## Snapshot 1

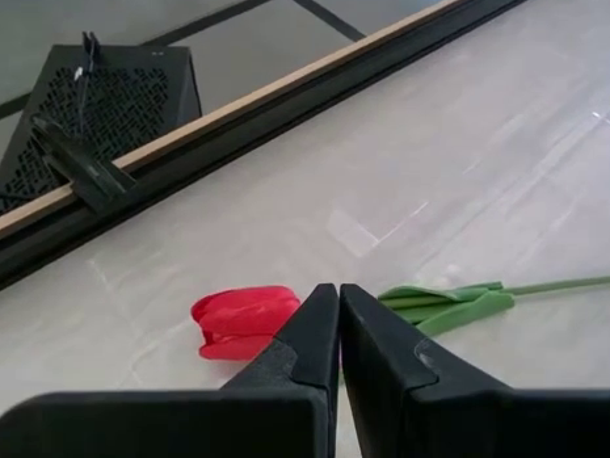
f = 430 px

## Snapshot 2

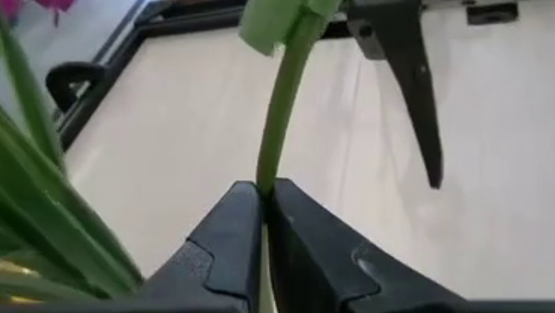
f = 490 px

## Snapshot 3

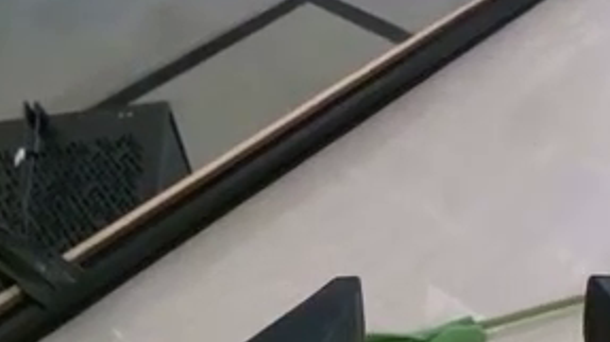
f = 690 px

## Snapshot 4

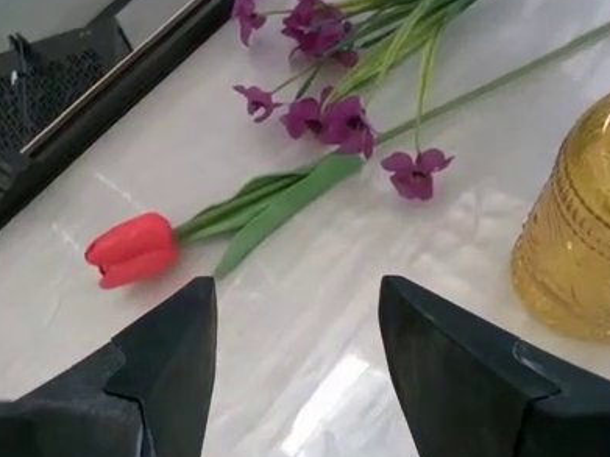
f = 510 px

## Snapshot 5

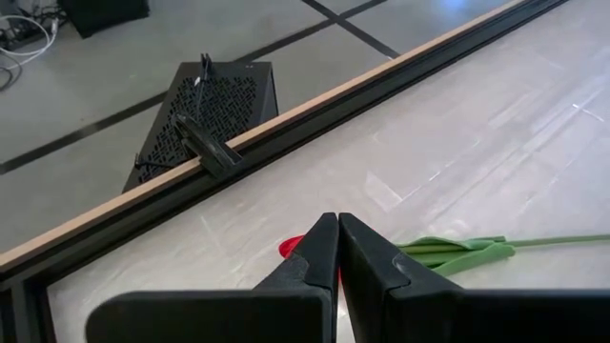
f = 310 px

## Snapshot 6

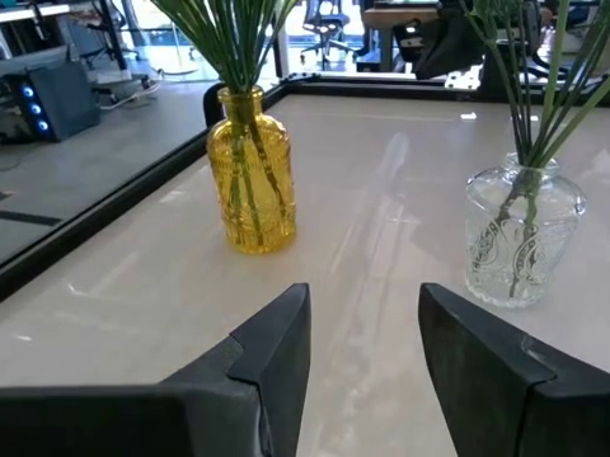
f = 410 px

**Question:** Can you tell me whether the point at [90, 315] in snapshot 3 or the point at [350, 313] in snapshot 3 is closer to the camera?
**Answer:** point at [350, 313] in snapshot 3

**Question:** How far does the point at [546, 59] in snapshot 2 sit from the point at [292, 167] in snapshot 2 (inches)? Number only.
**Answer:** 9.8

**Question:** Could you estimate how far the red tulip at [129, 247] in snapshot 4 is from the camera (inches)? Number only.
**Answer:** 10.1

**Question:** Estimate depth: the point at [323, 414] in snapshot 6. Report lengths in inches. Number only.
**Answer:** 8.9

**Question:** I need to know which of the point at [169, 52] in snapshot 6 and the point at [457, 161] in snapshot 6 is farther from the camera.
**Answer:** point at [169, 52] in snapshot 6

